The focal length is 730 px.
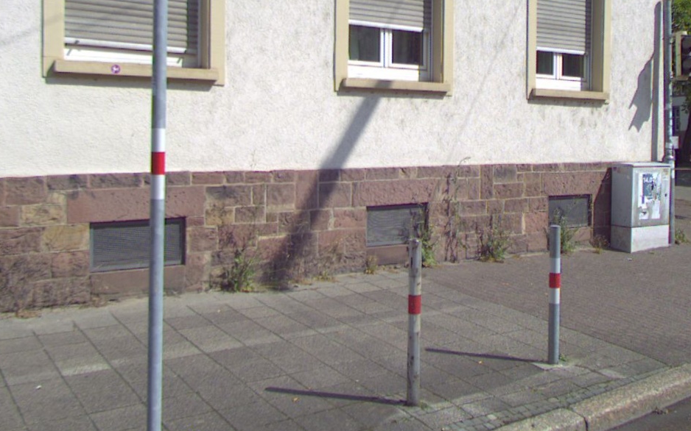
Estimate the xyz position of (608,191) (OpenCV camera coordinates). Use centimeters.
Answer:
(343, -30, 941)

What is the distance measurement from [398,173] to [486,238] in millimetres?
1451

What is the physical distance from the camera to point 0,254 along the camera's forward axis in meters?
5.64

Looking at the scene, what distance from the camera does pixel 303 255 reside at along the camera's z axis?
6983 mm

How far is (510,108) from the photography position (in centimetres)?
845

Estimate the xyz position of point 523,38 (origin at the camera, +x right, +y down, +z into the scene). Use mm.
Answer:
(2117, -2016, 8459)

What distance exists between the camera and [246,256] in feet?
22.0

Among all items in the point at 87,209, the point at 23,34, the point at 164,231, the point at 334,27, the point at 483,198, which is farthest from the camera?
the point at 483,198

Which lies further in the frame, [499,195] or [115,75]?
[499,195]

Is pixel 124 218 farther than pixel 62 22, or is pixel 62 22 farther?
pixel 124 218

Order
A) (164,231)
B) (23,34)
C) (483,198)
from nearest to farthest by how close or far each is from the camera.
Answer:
(23,34) < (164,231) < (483,198)

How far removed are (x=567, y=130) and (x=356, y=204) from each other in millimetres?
3240

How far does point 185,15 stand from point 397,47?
261 centimetres

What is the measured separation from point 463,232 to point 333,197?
5.72 feet

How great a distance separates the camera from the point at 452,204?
315 inches

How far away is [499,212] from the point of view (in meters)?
8.35

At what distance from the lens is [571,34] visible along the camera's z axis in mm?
9082

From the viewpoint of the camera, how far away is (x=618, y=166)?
9.35 meters

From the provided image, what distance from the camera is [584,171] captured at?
29.9 ft

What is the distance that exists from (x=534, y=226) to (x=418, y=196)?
5.95 ft

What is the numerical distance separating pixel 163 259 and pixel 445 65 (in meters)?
3.61

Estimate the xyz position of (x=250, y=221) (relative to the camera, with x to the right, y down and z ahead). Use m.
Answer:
(-0.86, 0.04, 6.72)
